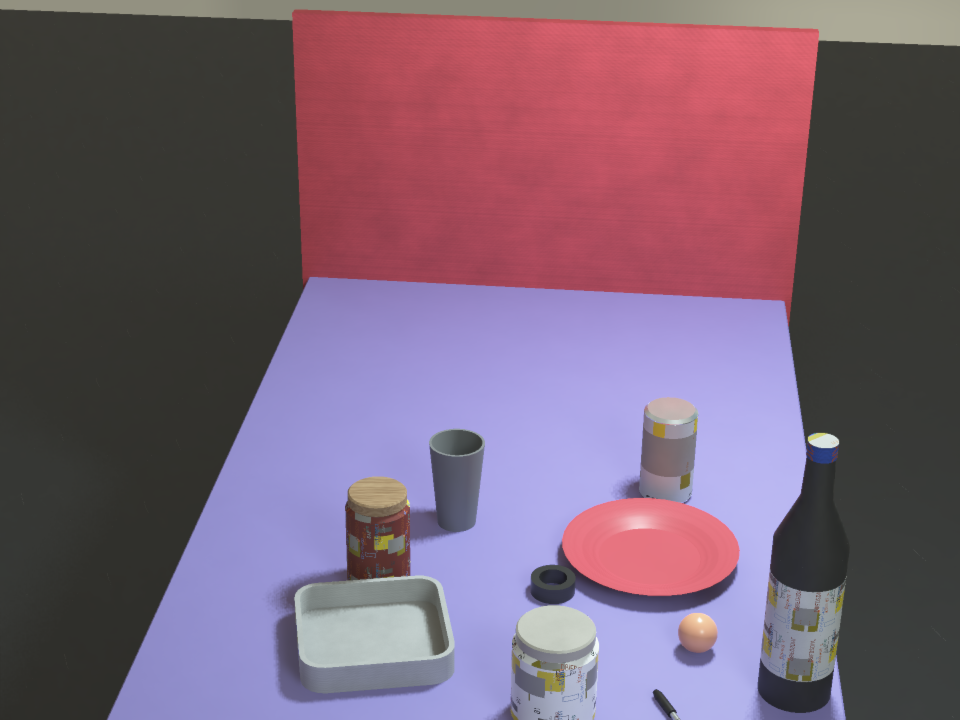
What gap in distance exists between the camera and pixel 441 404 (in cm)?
233.1

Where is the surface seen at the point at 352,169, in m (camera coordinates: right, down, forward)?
(-0.196, -0.293, 2.615)

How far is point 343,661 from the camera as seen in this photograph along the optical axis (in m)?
1.811

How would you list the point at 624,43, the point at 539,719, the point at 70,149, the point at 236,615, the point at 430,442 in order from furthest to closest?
1. the point at 70,149
2. the point at 624,43
3. the point at 430,442
4. the point at 236,615
5. the point at 539,719

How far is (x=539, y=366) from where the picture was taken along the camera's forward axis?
243.5 centimetres

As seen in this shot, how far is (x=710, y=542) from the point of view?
201.2cm

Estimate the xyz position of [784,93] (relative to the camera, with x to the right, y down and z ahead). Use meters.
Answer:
(0.447, -0.391, 2.494)

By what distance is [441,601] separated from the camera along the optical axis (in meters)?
1.860

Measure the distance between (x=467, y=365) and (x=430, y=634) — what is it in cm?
65.0

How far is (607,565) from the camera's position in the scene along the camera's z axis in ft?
6.487

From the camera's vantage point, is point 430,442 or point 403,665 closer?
point 403,665

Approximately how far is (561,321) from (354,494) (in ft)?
2.490

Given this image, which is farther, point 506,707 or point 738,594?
point 738,594

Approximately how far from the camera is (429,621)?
6.159 ft

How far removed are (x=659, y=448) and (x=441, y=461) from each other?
27.2 centimetres

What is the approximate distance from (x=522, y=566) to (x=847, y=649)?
112.5 centimetres

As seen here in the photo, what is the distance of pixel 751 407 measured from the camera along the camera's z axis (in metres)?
2.333
